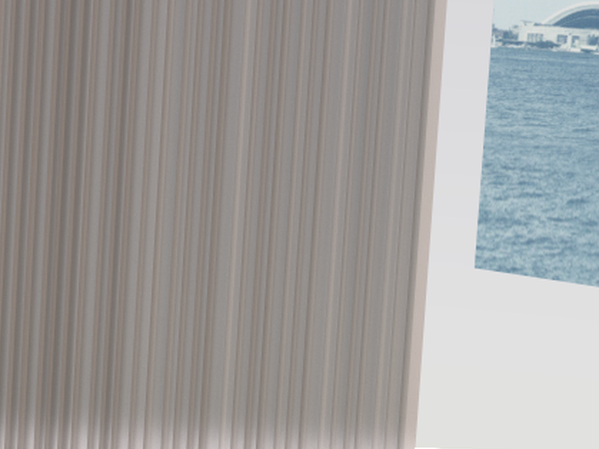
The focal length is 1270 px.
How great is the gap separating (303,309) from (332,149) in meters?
0.34

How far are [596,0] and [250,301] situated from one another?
3061 centimetres

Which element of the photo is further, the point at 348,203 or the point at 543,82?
the point at 543,82

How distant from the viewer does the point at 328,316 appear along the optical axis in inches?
106

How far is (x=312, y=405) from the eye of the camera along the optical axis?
2725mm

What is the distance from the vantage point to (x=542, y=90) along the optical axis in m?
32.7

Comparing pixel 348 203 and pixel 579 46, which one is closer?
pixel 348 203

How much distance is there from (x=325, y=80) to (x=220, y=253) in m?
0.42

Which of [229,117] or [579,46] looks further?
[579,46]

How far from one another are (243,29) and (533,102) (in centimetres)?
3108

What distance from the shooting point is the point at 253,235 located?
267 centimetres

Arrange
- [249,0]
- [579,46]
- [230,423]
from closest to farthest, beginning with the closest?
[249,0] < [230,423] < [579,46]

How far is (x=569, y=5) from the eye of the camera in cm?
3211

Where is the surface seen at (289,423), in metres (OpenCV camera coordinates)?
(-0.02, 0.42, 2.71)

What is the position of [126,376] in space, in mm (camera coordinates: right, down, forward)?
(-358, 315, 2720)

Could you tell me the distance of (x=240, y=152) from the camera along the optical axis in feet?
8.62

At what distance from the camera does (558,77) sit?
32.5 metres

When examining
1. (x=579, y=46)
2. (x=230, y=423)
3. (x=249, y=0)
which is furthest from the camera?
(x=579, y=46)

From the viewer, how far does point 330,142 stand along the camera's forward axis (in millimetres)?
2646

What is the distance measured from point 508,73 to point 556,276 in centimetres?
551

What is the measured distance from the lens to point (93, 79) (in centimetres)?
260

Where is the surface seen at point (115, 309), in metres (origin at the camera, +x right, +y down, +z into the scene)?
(-0.38, 0.17, 2.70)

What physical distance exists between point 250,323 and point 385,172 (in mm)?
427
